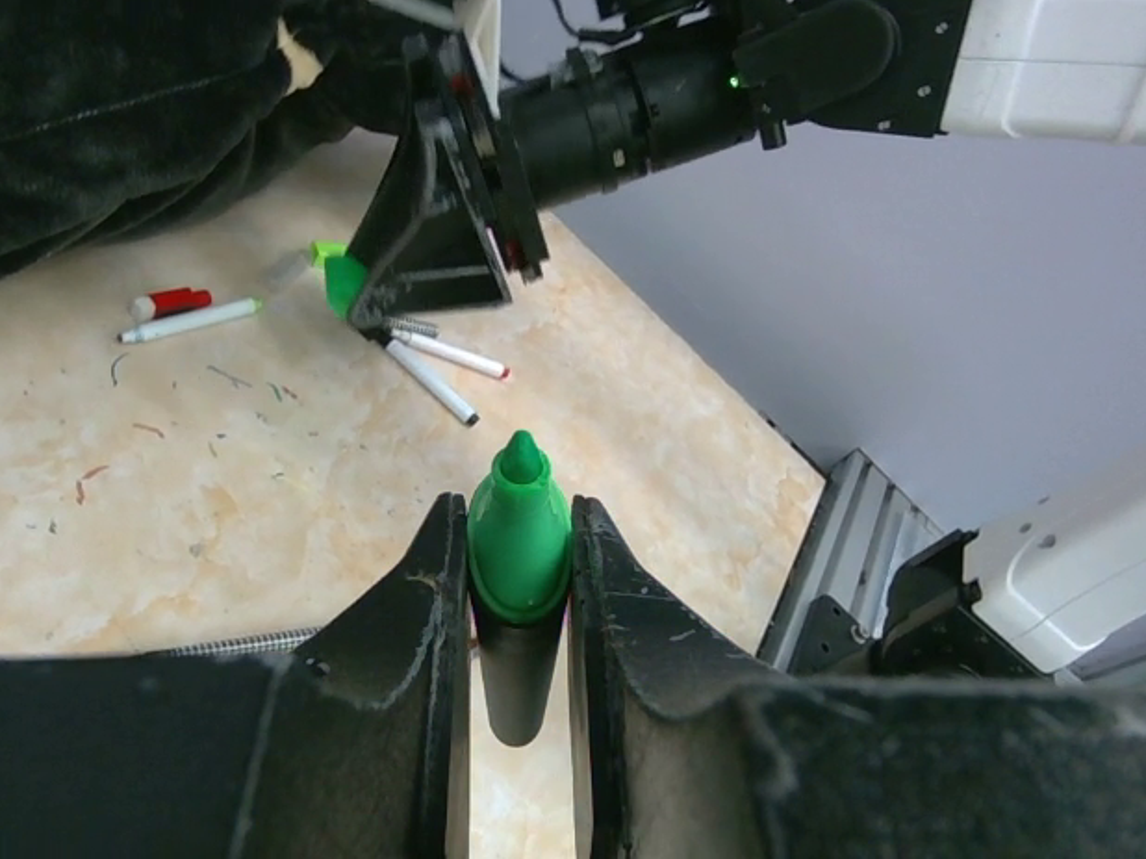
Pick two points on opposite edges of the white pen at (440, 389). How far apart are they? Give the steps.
True span: about 7.0 cm
Opposite edges: (390, 342), (474, 421)
Apparent span = sqrt((474 - 390)^2 + (421 - 342)^2) = 115 px
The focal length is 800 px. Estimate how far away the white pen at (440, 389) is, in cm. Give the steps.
Depth = focal length * true span / apparent span = 800 * 7.0 / 115 = 48.7 cm
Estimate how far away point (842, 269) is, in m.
0.687
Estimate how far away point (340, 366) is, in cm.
46.9
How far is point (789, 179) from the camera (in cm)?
67.7
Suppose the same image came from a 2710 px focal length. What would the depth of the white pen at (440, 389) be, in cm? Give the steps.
Depth = focal length * true span / apparent span = 2710 * 7.0 / 115 = 165.0 cm
